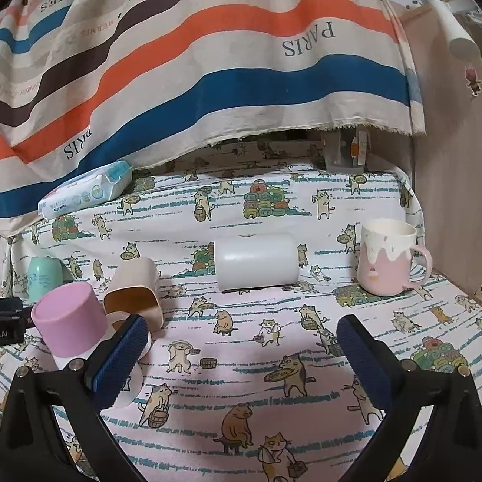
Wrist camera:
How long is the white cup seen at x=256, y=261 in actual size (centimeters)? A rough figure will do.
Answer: 11 centimeters
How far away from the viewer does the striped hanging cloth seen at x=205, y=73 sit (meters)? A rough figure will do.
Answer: 0.26 meters
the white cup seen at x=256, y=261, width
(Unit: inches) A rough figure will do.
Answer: 3 inches
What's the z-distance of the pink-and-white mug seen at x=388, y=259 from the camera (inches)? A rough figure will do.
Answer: 10 inches
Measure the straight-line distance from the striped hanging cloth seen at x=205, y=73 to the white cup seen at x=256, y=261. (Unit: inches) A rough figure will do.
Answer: 11 inches
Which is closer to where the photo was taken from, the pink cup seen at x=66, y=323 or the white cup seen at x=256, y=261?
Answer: the pink cup
